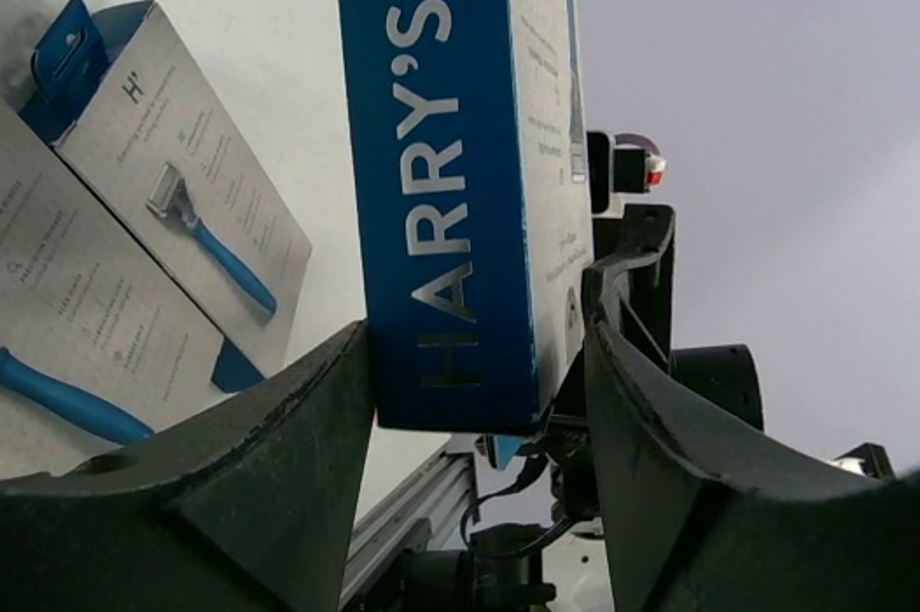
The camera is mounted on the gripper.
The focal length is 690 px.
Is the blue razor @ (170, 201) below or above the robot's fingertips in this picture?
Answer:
above
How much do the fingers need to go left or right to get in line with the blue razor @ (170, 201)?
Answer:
0.156 meters left
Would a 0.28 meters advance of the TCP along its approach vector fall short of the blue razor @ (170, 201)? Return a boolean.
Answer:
false
